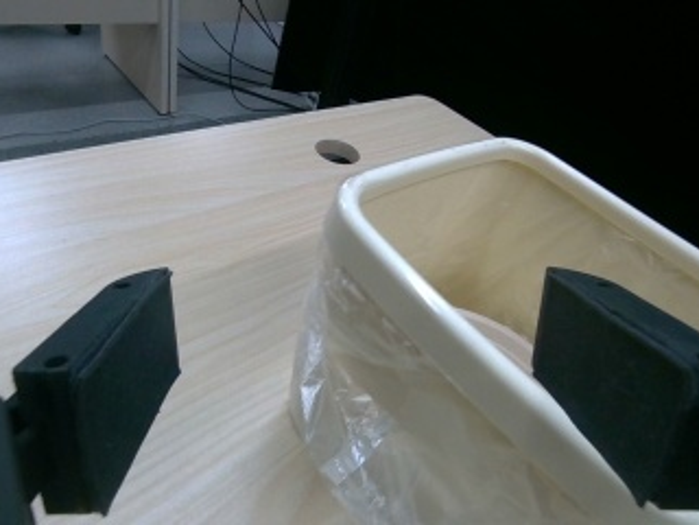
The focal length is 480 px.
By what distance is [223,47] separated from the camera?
85.97 inches

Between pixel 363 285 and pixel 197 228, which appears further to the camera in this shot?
pixel 197 228

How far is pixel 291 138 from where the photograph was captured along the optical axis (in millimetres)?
510

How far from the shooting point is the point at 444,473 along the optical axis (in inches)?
6.66

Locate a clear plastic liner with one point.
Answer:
(354,403)

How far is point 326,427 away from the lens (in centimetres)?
18.6

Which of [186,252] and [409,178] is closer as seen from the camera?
[409,178]

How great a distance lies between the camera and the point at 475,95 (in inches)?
51.29

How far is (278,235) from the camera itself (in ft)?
1.278

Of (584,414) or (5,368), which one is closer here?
(584,414)

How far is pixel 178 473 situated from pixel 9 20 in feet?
5.049

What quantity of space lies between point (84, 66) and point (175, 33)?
54.2 centimetres

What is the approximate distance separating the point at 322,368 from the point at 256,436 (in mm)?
98

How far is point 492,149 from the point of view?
0.857 ft

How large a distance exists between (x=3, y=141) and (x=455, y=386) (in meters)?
1.675

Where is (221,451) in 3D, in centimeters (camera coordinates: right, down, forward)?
(-6.9, 10.2, 25.0)

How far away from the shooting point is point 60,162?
1.258ft

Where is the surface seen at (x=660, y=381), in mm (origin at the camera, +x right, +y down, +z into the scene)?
(44, 17, 69)
